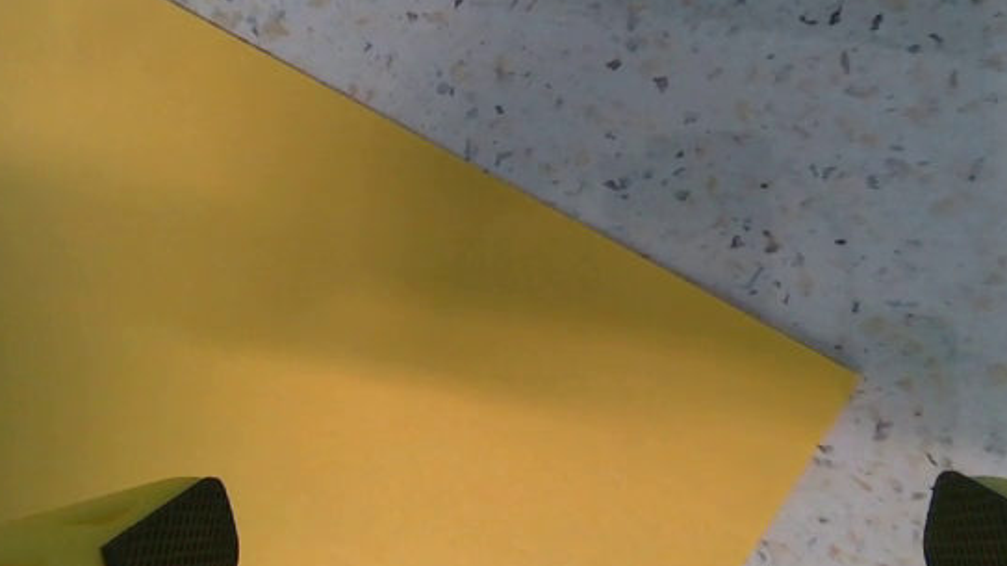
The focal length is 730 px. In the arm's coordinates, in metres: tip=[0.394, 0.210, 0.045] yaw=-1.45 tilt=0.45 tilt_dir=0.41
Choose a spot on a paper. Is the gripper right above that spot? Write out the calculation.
Paper: at (503, 451)
Going straight down, the gripper lands at: (605, 438)
Offset right in the picture ≈ -0.017 m
Offset up in the picture ≈ -0.003 m
Picture right, in the arm's axes = (cos(yaw), sin(yaw)) = (cos(-1.45), sin(-1.45)) = (0.121, -0.993)
Picture up, in the arm's axes = (-sin(yaw), cos(yaw)) = (0.993, 0.121)
Move = offset right × picture right + offset up × picture up = -0.017 × (0.121, -0.993) + (-0.003) × (0.993, 0.121) = (-0.005, 0.017) m
New position = tip + move = (0.394, 0.210) + (-0.005, 0.017) = (0.389, 0.227) m
Distance to move = √((-0.005)² + 0.017²) = 0.018 m
Lined up (within 0.02 m)? 0.018 < 0.02, so yes
